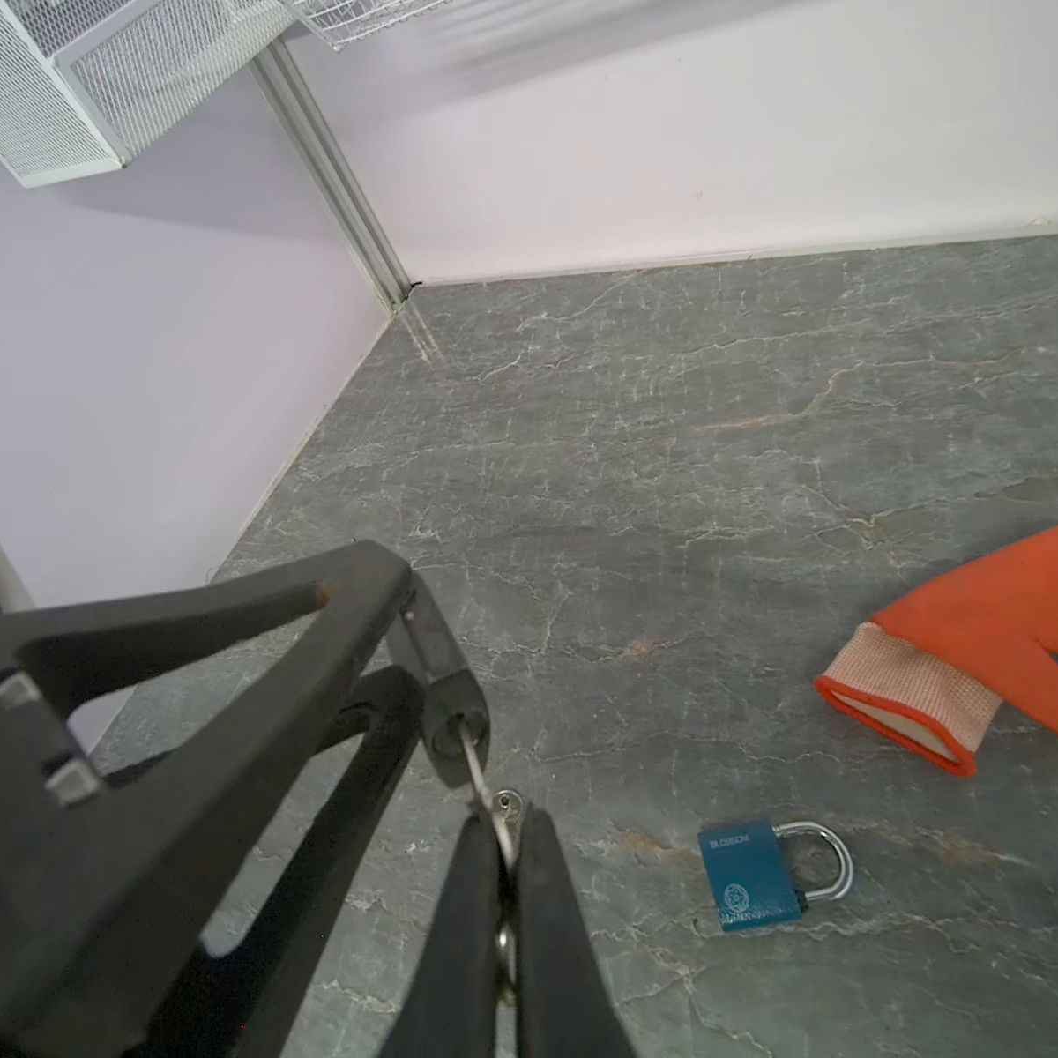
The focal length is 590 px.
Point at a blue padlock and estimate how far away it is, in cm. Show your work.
Location: (759, 897)
Edges: (710, 883), (850, 855)
Size in the image = sqrt((850 - 710)^2 + (883 - 855)^2) = 143 px
Real size ≈ 6.3 cm
Depth = focal length * real size / size in the image = 590 * 6.3 / 143 = 26.0 cm
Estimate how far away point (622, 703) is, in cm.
34.8
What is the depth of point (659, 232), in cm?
58.2
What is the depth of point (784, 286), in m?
0.495
